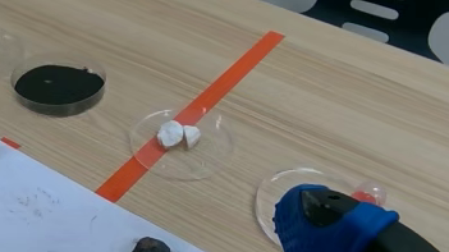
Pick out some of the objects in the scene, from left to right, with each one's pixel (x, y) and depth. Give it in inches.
- clear petri dish: [51, 85]; 18.9 in
- white rock: [170, 134]; 16.9 in
- white rock: [191, 134]; 17.1 in
- clear petri dish: [215, 147]; 17.4 in
- clear petri dish: [271, 189]; 16.2 in

